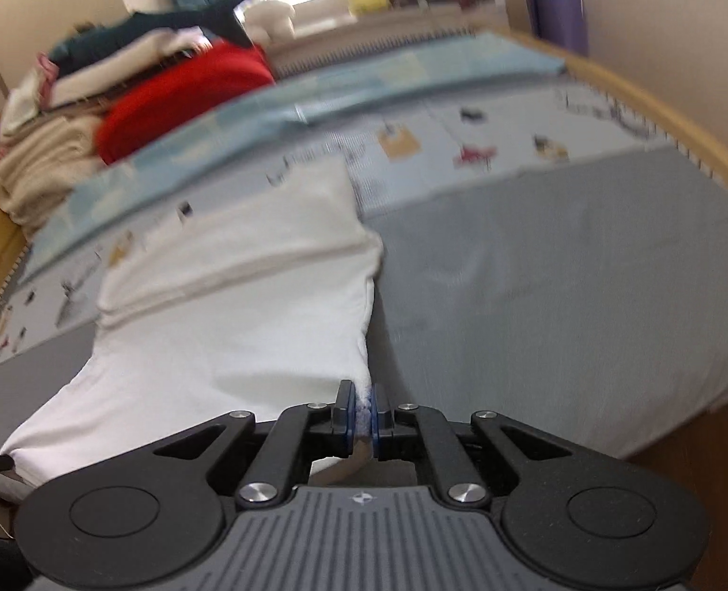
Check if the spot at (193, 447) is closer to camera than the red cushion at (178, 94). yep
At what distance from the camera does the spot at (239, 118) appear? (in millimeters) approx. 818 millimetres
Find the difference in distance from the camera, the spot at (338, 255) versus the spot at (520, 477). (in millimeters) approx. 361 millimetres
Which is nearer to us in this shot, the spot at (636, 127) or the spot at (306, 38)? the spot at (636, 127)
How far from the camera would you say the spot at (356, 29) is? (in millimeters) approx. 1102 millimetres
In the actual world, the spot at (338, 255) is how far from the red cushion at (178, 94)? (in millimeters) approx. 761 millimetres
